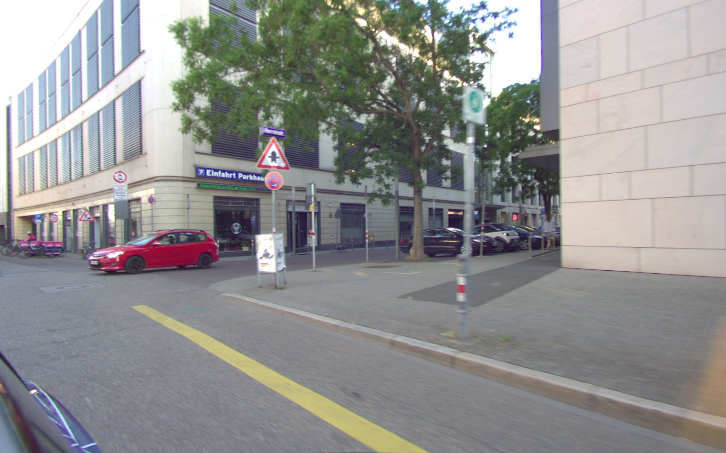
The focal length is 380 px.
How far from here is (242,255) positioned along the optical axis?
1980 cm

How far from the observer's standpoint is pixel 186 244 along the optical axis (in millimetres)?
14293

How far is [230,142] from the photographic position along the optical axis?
21567 mm

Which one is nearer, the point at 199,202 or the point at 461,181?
the point at 199,202

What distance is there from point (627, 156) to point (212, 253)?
1396 centimetres

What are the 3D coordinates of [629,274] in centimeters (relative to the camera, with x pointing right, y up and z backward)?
(535, -94, -743)

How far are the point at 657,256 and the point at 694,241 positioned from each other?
73 centimetres

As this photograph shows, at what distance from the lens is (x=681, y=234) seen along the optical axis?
8.32 meters

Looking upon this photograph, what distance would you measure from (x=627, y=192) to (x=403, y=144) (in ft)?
29.0

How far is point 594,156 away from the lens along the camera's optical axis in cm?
950

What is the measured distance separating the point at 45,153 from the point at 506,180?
1639 inches

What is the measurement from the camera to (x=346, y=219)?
42.9 m

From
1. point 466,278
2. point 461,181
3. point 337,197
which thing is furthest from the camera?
point 461,181

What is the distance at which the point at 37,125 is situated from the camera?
3708 cm

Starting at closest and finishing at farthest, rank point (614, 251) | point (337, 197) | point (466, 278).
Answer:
point (466, 278)
point (614, 251)
point (337, 197)

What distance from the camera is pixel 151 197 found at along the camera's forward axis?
19370 millimetres

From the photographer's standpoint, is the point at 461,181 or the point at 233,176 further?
the point at 461,181

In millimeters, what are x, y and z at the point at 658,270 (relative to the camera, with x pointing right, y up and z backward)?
(6157, -900, -7722)

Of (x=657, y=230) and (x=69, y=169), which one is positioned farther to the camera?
(x=69, y=169)

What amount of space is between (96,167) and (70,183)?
6.53 meters

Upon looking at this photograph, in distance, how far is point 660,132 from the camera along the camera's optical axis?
857 cm

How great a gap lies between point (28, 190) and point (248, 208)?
33.2 m

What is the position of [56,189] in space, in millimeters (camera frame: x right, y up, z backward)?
(-26328, 3040, -33041)
